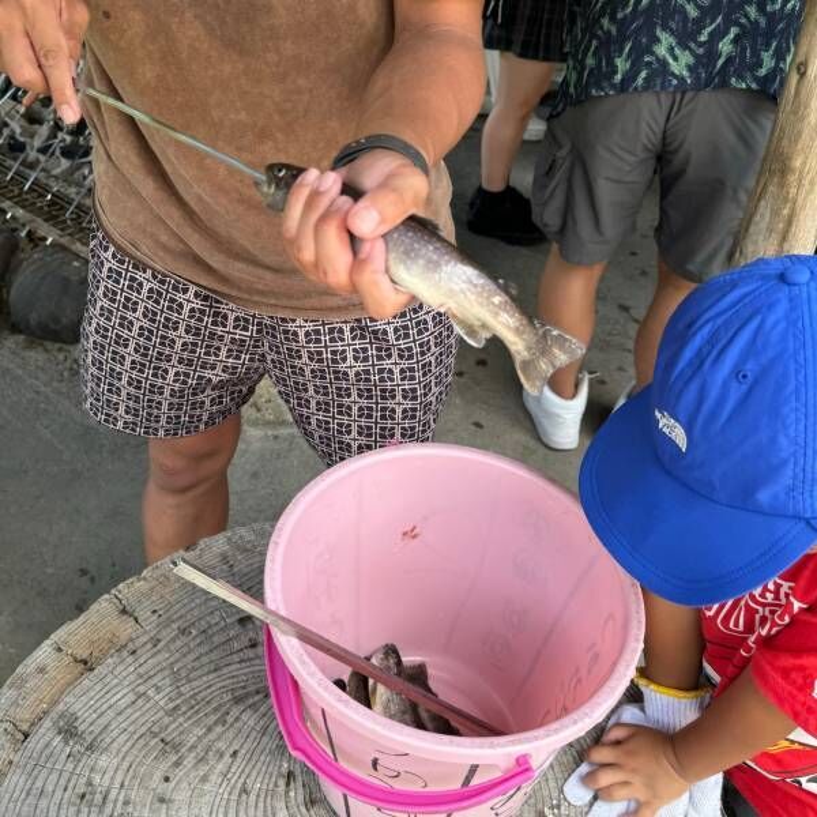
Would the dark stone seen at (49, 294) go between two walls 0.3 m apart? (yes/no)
yes
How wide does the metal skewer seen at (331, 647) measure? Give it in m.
around 0.01 m
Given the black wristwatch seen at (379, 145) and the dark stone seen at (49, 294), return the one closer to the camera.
the black wristwatch
